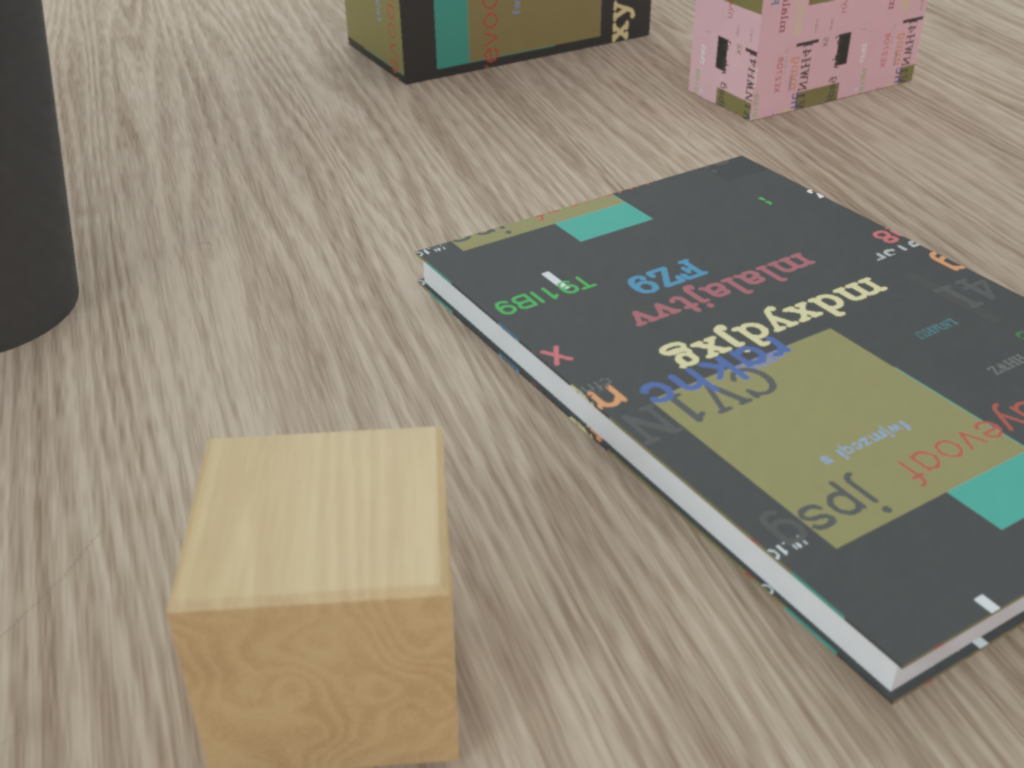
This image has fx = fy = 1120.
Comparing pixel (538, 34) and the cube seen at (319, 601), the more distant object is pixel (538, 34).
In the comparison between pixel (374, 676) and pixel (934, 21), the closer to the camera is pixel (374, 676).
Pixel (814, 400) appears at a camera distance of 0.275 m.
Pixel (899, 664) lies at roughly 0.207 m from the camera.
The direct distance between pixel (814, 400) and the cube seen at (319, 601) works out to 0.146 m.
